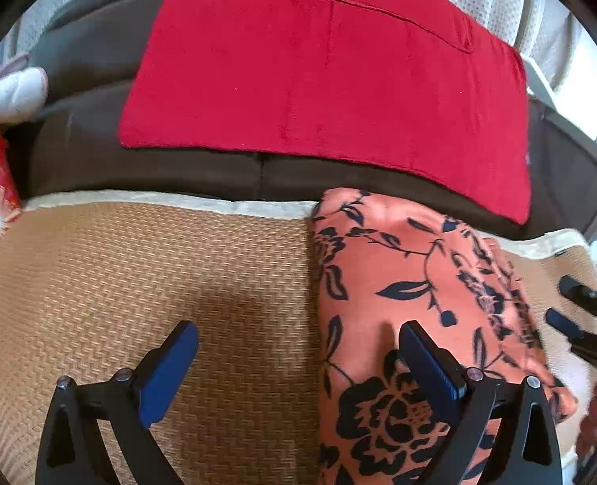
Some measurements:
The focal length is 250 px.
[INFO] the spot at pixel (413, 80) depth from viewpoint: 12.5 inches
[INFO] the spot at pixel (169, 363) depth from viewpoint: 2.9 inches
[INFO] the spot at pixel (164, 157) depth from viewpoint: 11.9 inches
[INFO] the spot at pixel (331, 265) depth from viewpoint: 7.2 inches
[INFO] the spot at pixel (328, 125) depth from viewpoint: 12.5 inches
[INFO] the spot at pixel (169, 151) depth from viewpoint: 11.8 inches
